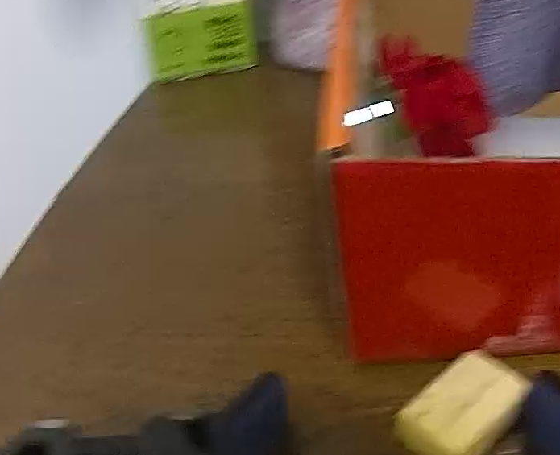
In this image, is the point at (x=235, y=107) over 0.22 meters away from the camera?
yes
